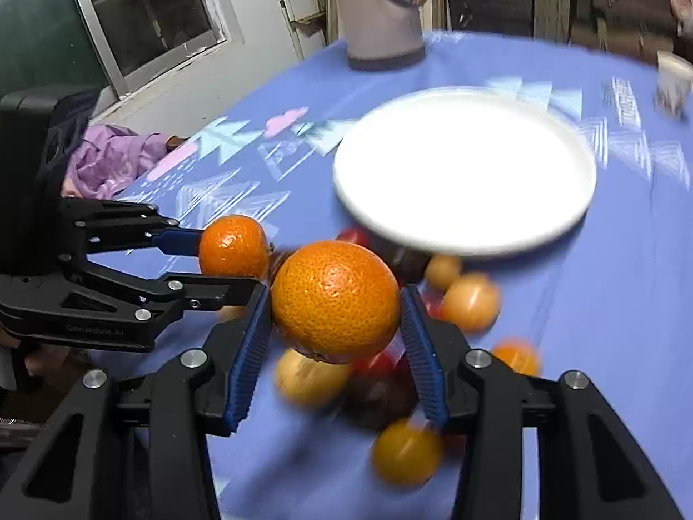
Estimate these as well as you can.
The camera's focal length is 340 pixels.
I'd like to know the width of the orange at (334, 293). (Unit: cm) 4
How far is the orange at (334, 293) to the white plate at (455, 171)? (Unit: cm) 26
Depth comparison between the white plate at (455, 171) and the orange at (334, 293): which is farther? white plate
